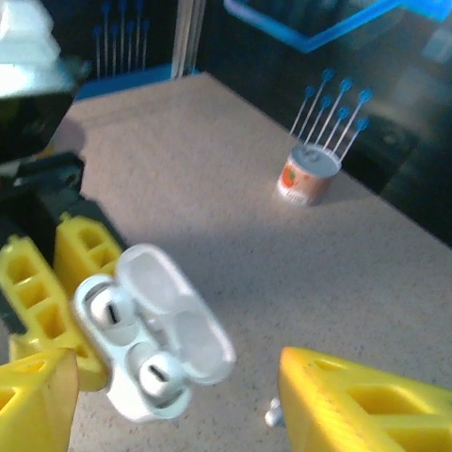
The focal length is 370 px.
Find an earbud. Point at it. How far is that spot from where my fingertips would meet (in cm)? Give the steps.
Where the fingertips would meet: at (178, 366), depth ≈ 9.3 cm
Earbud: at (159, 374), depth ≈ 13.0 cm
Ahead = object depth − fingertip depth = 13.0 − 9.3 = 3.7 cm
Right of the fingertips ≈ -0.6 cm
Down from the fingertips ≈ 1.7 cm
Total distance = √(ahead² + right² + down²) = √(3.7² + (-0.6)² + 1.7²) = 4.1 cm
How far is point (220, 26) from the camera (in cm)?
74.6
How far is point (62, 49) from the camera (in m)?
0.680
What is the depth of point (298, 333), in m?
0.417
